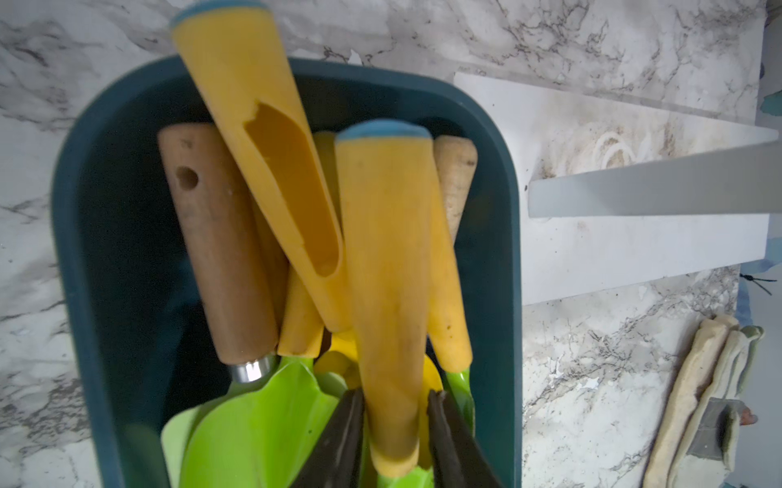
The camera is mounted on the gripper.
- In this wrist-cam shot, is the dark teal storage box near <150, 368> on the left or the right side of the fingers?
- Left, that's it.
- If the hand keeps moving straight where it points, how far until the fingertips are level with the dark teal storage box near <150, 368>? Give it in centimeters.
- Close to 0.9 centimeters.
